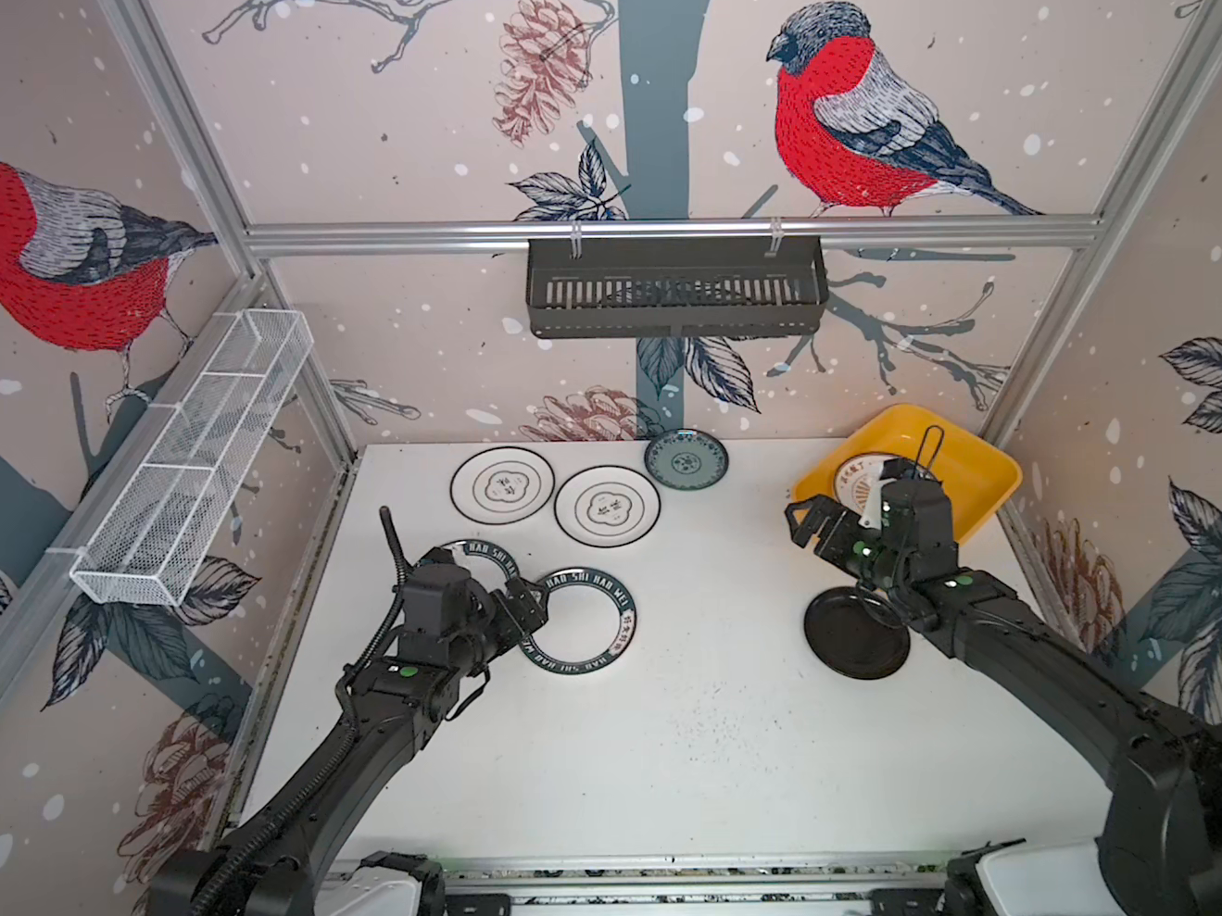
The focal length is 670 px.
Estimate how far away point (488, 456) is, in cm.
119.9
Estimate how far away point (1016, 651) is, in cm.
55.3
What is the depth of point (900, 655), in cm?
93.7
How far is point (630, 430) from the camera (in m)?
1.249
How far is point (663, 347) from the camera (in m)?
1.122
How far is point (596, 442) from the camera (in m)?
1.255
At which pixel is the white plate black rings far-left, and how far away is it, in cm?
(490, 485), 117.1 cm
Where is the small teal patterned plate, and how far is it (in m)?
(680, 458), 1.212 m
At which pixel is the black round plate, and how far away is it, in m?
(851, 629), 0.968 m
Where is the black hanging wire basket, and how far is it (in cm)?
(577, 288), 95.2 cm
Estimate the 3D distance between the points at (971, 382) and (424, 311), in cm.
92.7
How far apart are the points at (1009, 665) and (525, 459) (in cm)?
84.3
